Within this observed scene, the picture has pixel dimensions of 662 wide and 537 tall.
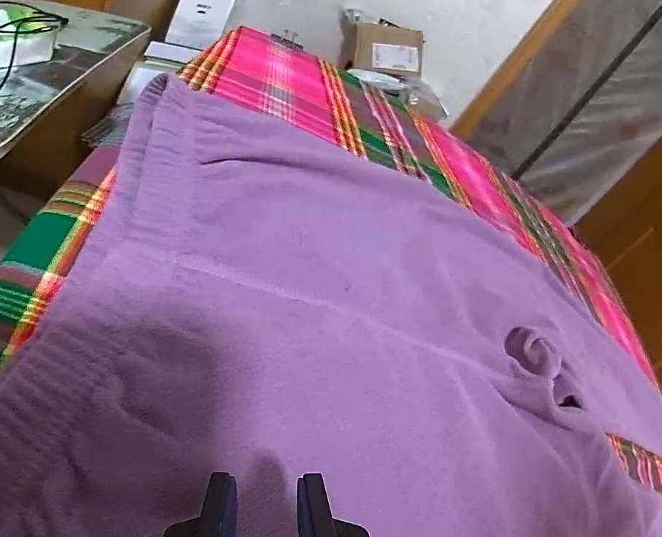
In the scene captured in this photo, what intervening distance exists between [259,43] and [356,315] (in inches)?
18.54

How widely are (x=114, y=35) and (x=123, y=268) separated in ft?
2.413

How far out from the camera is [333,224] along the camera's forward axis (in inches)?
9.98

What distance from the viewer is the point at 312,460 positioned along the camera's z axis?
0.461 feet

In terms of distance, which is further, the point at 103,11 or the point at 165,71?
the point at 165,71

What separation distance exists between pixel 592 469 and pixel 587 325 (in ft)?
0.729

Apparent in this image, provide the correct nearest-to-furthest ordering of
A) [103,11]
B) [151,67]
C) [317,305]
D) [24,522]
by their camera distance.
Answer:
[24,522]
[317,305]
[103,11]
[151,67]

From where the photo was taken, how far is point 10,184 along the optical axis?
39.95 inches

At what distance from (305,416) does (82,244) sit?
0.395ft

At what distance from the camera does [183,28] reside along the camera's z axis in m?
1.147

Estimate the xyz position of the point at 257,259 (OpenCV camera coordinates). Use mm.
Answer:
(-32, -4, 199)

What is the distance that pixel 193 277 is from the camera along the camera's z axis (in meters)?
0.172

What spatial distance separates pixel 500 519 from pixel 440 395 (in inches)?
2.54

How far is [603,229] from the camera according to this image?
171.4 centimetres

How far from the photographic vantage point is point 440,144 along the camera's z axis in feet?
1.952

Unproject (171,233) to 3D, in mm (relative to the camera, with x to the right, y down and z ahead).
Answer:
(-67, -17, 184)

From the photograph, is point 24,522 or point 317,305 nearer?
point 24,522

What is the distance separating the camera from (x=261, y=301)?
18.0 centimetres

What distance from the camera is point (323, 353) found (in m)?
0.177

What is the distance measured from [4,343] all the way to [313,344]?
0.118m

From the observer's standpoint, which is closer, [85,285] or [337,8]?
[85,285]

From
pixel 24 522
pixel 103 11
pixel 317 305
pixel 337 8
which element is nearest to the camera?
pixel 24 522

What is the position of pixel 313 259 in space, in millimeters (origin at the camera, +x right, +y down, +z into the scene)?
(-8, -4, 219)
